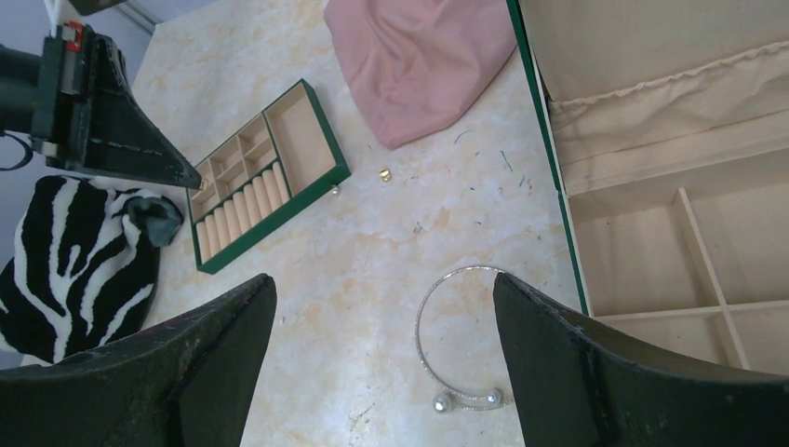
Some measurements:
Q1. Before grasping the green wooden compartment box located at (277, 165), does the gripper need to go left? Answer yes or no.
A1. yes

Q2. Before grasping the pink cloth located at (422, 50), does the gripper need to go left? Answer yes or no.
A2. no

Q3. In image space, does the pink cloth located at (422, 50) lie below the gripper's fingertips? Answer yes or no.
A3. no

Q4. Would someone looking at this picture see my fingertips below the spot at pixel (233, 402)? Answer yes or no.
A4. no

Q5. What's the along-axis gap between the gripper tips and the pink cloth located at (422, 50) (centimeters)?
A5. 32.6

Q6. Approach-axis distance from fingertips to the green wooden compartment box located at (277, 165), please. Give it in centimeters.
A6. 27.6

